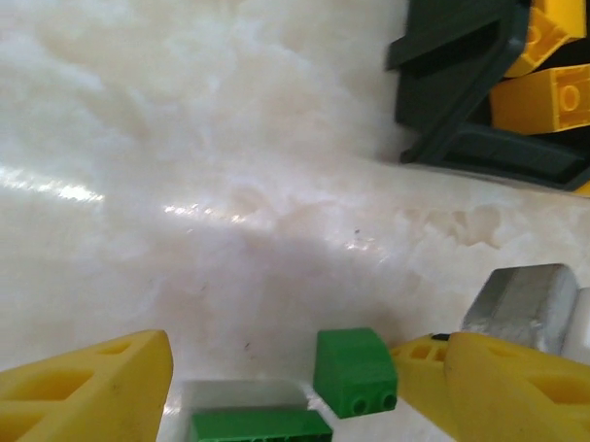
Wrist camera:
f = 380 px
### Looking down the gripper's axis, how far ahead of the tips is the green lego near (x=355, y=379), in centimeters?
5.4 centimeters

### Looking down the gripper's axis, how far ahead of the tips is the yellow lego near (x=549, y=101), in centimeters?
12.8 centimeters

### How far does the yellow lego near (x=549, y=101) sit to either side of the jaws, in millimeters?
122 millimeters to the right

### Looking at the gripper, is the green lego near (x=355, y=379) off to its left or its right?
right

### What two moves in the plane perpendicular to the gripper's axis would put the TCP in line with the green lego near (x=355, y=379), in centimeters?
2.2 centimeters to the right, 7.3 centimeters down

